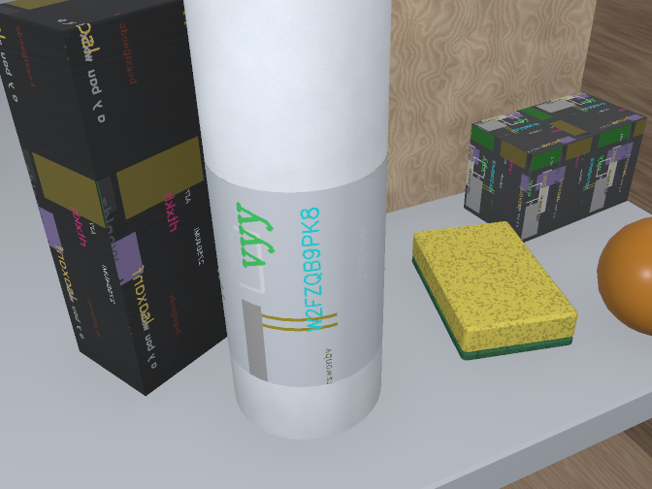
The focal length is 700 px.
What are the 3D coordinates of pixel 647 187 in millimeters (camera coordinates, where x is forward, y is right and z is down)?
(993, 461, -81)

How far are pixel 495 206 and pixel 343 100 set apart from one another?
300 millimetres

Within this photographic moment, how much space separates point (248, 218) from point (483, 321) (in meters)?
0.181

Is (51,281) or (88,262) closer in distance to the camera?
(88,262)

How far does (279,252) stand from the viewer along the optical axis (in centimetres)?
31.8

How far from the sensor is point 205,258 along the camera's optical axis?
0.416 m

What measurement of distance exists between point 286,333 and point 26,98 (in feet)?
0.561

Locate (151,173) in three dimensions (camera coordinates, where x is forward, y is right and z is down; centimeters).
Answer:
(36.2, -9.0, -3.7)

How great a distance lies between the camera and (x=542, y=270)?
46.8cm

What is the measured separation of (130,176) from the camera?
1.155ft

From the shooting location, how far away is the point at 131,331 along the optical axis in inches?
15.28

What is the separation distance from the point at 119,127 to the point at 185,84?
44 mm

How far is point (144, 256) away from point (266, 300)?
3.26 inches

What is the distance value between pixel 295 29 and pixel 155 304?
19.5 centimetres

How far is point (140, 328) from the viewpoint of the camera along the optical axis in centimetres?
39.3

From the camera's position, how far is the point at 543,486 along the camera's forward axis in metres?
1.085

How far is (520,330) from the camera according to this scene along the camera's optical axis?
0.428 metres

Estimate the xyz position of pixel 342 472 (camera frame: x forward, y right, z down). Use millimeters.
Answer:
(366, 8, 119)

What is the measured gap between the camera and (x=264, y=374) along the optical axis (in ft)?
1.199
